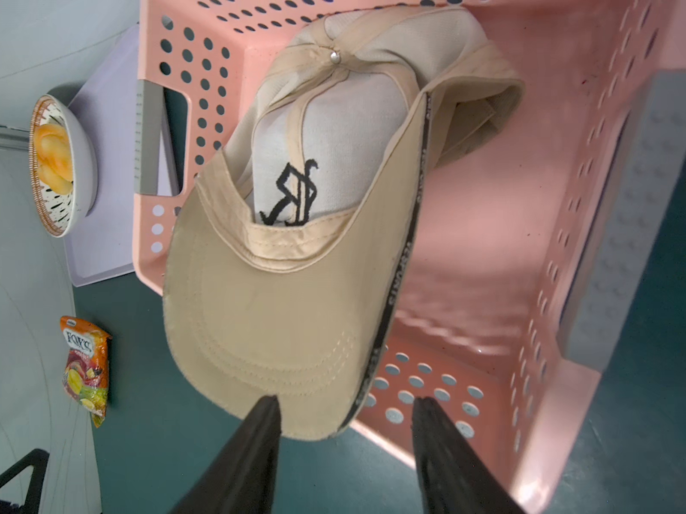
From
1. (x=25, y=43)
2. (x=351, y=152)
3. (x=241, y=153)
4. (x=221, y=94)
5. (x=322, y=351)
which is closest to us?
(x=322, y=351)

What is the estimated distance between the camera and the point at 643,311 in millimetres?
146

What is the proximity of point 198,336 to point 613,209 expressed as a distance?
0.203 m

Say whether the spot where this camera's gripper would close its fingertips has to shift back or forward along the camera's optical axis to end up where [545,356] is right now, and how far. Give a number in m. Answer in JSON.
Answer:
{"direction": "forward", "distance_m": 0.020}

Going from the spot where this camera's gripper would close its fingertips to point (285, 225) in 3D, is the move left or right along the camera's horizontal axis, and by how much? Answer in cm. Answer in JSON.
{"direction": "left", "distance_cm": 3.4}

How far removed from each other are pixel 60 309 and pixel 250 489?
745 mm

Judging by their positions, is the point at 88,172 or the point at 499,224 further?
the point at 88,172

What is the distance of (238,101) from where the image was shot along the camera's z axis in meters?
0.272

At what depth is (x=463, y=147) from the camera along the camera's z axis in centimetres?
17.5

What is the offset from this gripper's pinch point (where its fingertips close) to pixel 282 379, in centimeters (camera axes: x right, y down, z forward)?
(-2.9, 0.9, 4.9)

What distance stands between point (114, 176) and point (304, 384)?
0.478m

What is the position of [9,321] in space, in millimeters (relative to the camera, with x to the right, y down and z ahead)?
(-605, 109, 514)

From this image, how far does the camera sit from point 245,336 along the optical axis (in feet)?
0.549

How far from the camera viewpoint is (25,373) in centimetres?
52.3

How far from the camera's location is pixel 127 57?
15.19 inches

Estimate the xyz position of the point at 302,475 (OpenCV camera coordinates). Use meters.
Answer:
(-0.039, 0.192, 0.275)

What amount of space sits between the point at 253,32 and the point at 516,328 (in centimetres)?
29.1

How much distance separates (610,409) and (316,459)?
0.219 meters

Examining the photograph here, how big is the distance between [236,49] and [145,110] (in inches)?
3.89

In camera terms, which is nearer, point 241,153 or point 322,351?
point 322,351

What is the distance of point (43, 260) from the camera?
0.561 m

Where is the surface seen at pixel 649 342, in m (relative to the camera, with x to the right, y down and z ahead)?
(0.152, 0.040, 0.146)

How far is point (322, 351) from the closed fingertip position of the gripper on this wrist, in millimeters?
40

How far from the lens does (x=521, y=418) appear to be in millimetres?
123

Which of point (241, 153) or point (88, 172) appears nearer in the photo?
point (241, 153)

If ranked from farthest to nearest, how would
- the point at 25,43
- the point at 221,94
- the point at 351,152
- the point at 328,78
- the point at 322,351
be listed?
the point at 25,43, the point at 221,94, the point at 328,78, the point at 351,152, the point at 322,351

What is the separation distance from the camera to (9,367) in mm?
507
